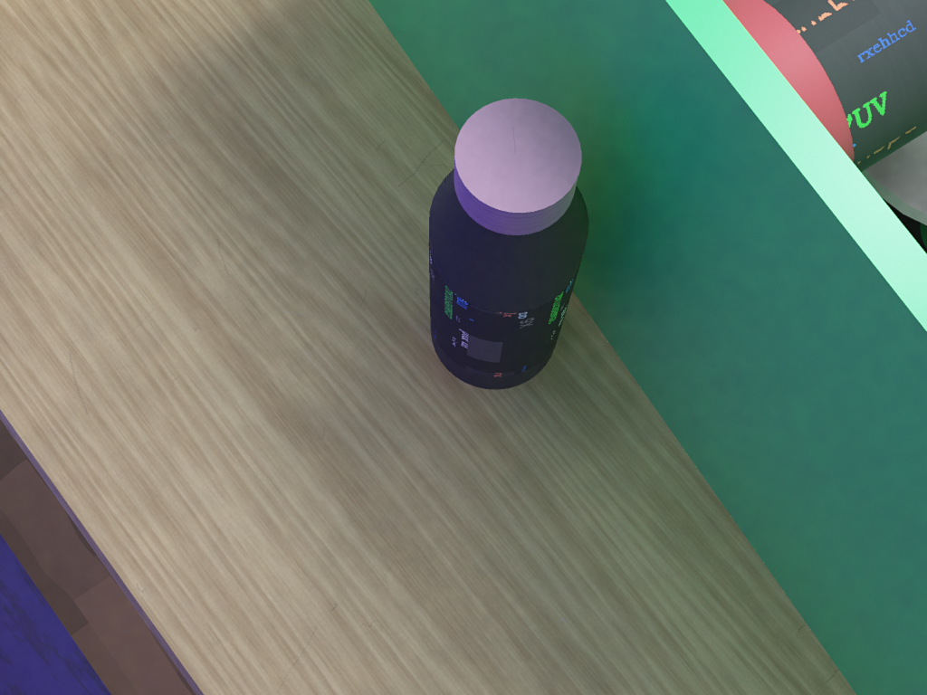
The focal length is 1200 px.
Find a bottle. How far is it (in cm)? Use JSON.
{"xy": [506, 243], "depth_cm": 29.6}
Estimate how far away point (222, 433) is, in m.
0.389
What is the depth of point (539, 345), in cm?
36.2
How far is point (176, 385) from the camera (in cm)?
39.4
